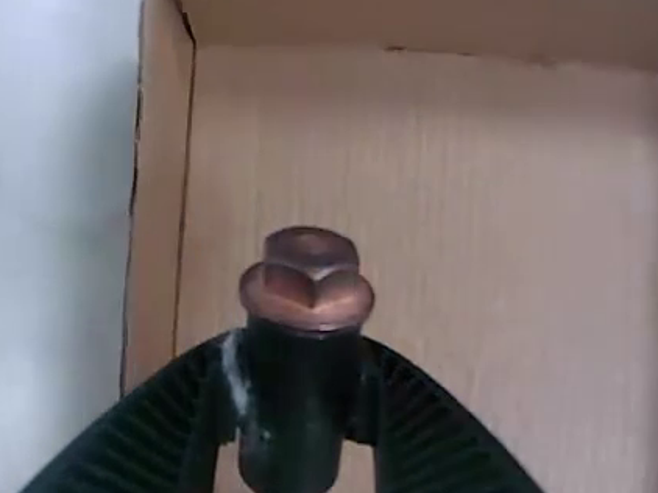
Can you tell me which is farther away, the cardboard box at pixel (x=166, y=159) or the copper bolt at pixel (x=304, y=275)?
The cardboard box lies farther out.
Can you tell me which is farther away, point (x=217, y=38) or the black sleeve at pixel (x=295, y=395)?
Point (x=217, y=38) lies farther out.
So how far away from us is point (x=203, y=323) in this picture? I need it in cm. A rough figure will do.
It's about 20 cm away.
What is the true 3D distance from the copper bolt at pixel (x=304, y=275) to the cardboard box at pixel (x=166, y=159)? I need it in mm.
They're about 78 mm apart.
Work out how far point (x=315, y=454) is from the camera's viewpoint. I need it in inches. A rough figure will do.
5 in or so.
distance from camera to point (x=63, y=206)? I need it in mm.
192 mm from the camera.
